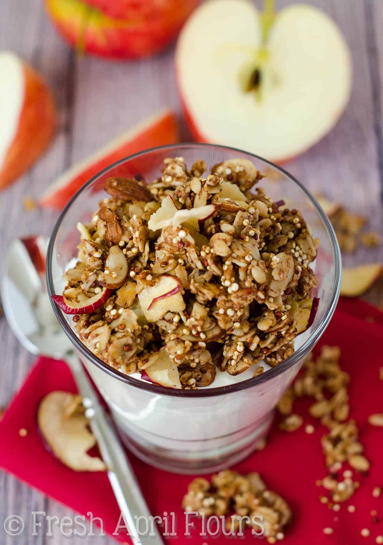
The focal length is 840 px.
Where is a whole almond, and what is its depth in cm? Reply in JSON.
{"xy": [127, 189], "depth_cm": 25.8}
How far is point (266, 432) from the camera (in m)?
0.31
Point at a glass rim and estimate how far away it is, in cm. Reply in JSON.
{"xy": [218, 388], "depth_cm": 23.1}
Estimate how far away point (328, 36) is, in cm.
37.0
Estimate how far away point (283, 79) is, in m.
0.38
